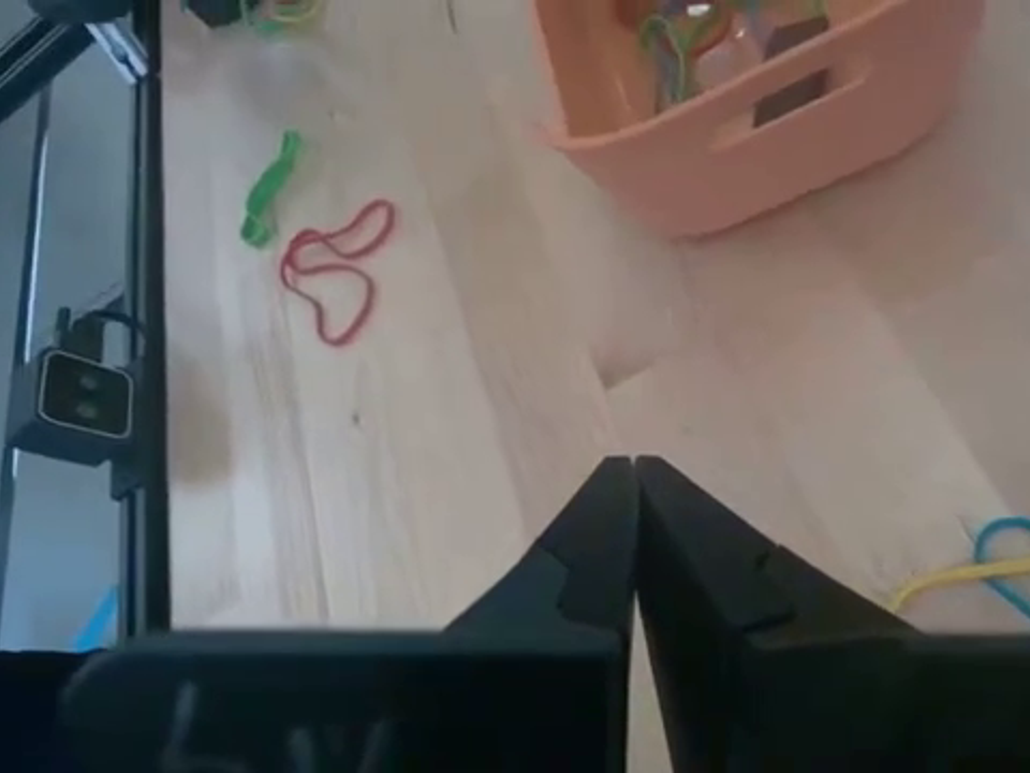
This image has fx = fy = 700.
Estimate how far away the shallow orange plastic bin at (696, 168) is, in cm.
22.9
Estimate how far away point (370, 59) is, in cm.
40.4
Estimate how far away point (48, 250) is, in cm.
242.5
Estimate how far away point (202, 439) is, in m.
0.350
